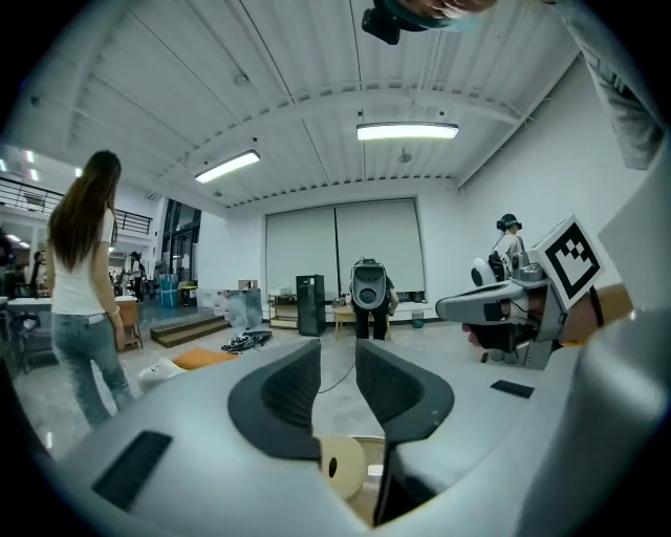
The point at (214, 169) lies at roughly 177 cm from the camera.
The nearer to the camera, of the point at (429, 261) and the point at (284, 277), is the point at (429, 261).
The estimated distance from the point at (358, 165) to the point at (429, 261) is 234 cm.
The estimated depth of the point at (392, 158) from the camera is 243 cm.
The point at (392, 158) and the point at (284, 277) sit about 336 cm from each other.
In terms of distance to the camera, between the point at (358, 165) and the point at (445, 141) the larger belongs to the point at (358, 165).
